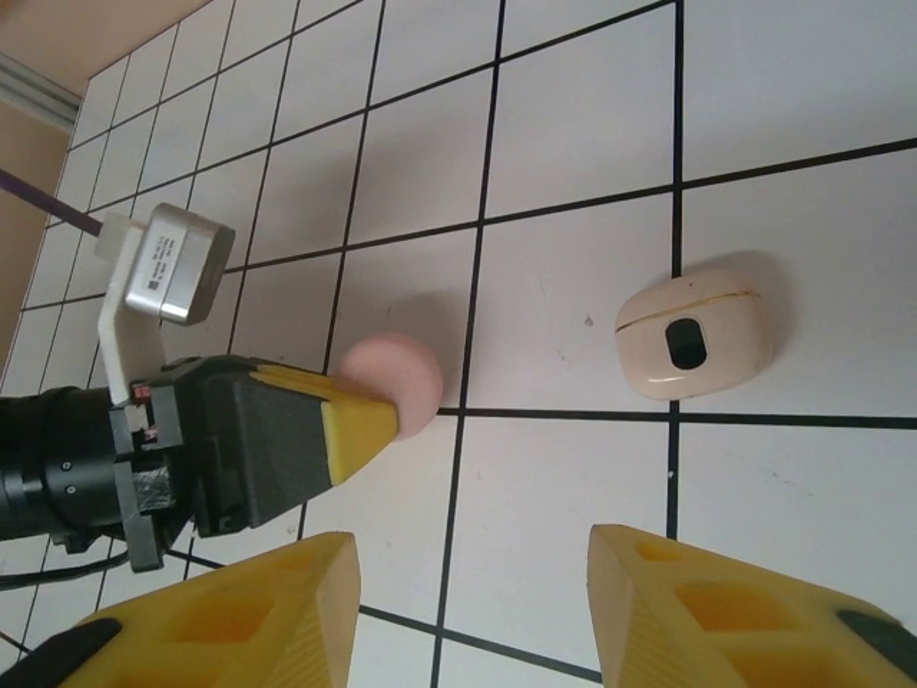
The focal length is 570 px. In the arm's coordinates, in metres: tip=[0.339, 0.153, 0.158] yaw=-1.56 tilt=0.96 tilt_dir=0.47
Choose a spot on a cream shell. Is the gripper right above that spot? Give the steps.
Cream shell: at (698, 343)
Spot straight below the gripper: (682, 558)
Gap right in the picture: about 0.022 m
Gap up in the picture: about 0.072 m
Picture right, in the arm's axes = (cos(yaw), sin(yaw)) = (cos(-1.56), sin(-1.56)) = (0.011, -1.000)
Picture up, in the arm's axes = (-sin(yaw), cos(yaw)) = (1.000, 0.011)
Move = gap right * picture right + gap up * picture up = 0.022 * (0.011, -1.000) + 0.072 * (1.000, 0.011) = (0.072, -0.021) m
New position = tip + move = (0.339, 0.153) + (0.072, -0.021) = (0.411, 0.132) m
Distance to move = sqrt(0.072^2 + (-0.021)^2) = 0.075 m
Lined up (within 0.02 m)? 0.075 >= 0.02, so no
